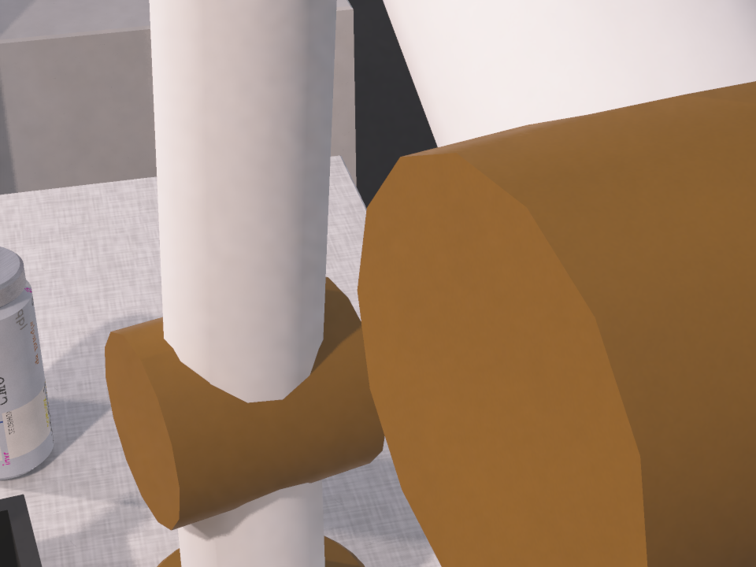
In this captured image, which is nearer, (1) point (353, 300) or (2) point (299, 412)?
(2) point (299, 412)

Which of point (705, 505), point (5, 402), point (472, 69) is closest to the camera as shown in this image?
point (705, 505)

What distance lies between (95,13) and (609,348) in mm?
2123

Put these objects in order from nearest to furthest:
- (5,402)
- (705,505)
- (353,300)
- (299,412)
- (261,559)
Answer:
(705,505) → (299,412) → (261,559) → (5,402) → (353,300)

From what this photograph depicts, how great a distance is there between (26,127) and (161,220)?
165.8 cm

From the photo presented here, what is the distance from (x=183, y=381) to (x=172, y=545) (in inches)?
9.58

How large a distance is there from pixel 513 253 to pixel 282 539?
1.740 ft

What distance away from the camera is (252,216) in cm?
64.5

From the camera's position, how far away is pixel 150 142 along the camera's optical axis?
2.324 meters

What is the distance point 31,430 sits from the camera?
956 mm

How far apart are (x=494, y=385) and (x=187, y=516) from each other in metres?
0.470

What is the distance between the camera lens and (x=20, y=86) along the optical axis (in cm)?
223.1

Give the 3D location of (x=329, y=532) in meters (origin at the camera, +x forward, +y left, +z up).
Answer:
(0.926, 0.029, -0.148)

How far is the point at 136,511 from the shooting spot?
0.943m

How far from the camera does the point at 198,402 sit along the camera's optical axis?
0.702 meters

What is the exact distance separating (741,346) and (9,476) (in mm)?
780

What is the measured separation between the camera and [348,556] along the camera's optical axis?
856 mm

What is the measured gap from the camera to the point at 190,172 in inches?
25.13

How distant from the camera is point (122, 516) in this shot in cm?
94.0

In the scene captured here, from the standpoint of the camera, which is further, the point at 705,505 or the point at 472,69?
the point at 472,69

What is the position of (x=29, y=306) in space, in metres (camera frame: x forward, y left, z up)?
(0.926, 0.207, -0.014)

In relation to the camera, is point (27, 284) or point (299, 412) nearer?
point (299, 412)

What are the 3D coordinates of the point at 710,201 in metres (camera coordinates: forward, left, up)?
(0.254, -0.054, 0.013)
